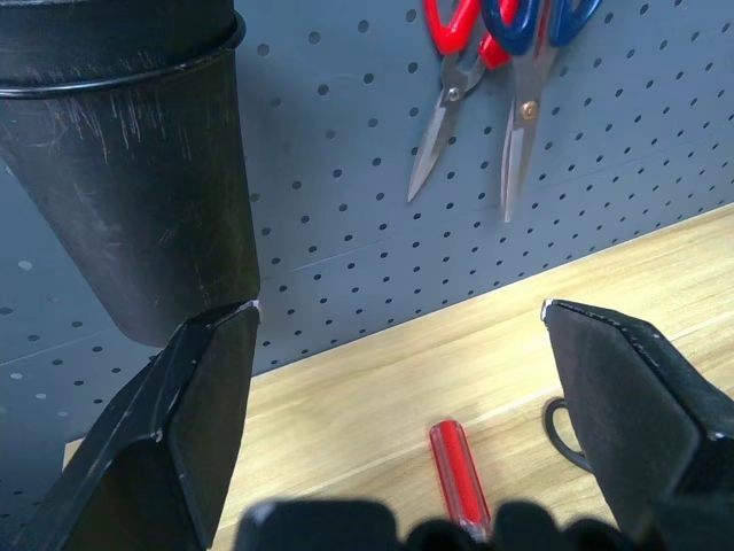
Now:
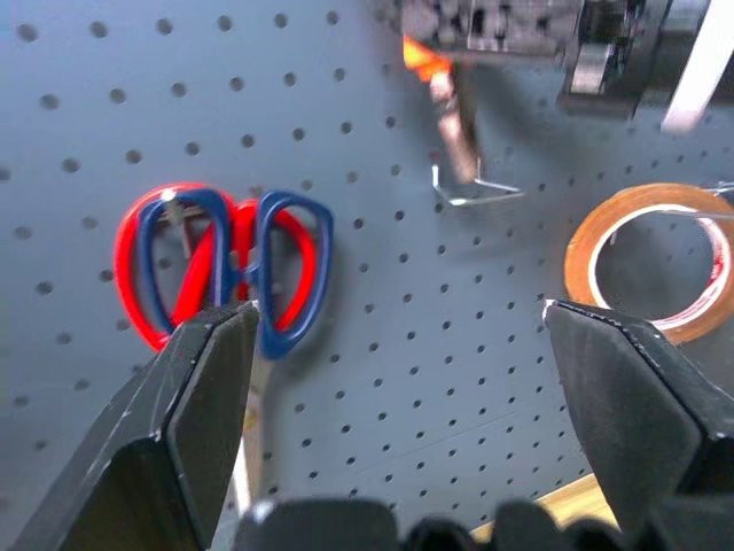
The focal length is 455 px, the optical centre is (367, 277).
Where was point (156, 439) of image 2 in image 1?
on the gripper
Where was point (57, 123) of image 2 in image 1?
out of view
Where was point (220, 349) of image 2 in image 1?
on the gripper
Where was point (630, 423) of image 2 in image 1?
on the gripper
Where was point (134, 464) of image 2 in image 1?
on the gripper
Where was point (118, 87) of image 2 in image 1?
out of view
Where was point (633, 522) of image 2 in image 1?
on the gripper
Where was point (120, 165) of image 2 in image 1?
out of view
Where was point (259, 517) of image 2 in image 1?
on the gripper
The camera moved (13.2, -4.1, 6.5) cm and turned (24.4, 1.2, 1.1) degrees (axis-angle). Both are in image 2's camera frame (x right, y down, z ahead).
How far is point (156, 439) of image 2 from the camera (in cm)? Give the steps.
In image 1: it moves with the camera, so can't triangulate
Depth by eye ≈ 6.0 cm
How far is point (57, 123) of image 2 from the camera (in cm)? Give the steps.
In image 1: out of view, so can't triangulate
Depth by eye ≈ 19.5 cm
